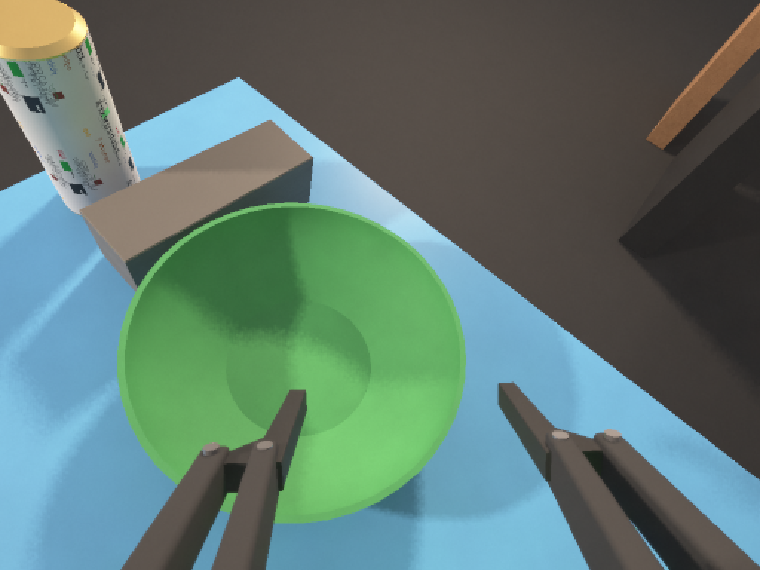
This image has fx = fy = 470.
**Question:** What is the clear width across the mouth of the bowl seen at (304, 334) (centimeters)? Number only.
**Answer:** 18.9

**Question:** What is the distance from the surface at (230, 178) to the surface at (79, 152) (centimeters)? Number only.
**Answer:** 8.9

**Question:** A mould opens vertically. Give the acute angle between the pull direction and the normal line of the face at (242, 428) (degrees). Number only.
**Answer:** 28

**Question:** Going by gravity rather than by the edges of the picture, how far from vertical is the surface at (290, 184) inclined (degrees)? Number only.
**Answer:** 0

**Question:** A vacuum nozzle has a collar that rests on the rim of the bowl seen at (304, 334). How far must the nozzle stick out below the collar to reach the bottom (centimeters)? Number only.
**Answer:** 4.7

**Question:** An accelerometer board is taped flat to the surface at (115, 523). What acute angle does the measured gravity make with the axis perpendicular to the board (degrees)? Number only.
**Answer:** 0

